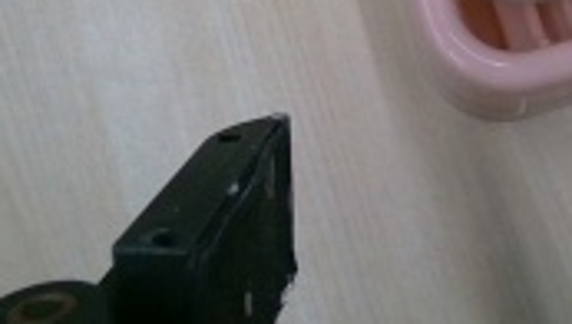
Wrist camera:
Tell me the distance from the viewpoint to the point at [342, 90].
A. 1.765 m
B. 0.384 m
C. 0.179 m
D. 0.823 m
C. 0.179 m

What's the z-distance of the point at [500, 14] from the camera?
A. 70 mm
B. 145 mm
B. 145 mm

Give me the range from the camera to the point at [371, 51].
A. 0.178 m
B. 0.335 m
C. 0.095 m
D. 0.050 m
A. 0.178 m

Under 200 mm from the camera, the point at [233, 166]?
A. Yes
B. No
A. Yes

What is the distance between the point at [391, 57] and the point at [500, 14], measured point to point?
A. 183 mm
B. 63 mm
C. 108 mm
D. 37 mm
D. 37 mm

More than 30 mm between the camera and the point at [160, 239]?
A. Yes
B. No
A. Yes

